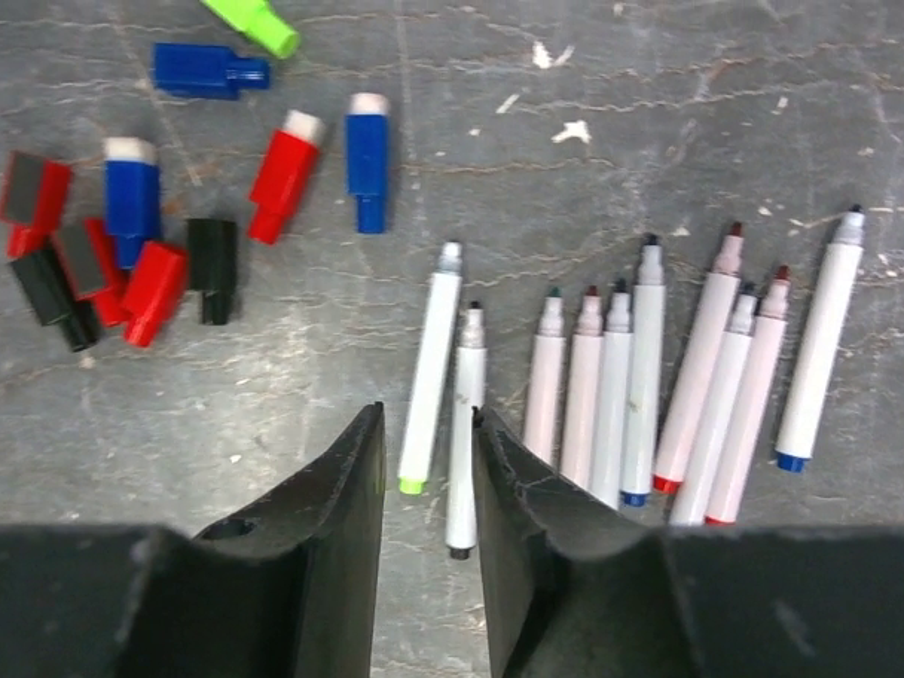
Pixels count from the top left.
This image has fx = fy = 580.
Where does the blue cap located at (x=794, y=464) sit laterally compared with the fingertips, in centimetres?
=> Right: 11.5 cm.
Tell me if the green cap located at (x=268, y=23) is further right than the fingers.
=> No.
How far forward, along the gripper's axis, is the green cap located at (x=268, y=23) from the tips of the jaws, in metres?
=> 0.103 m.
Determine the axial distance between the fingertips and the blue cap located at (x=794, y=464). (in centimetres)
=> 0.7 cm.
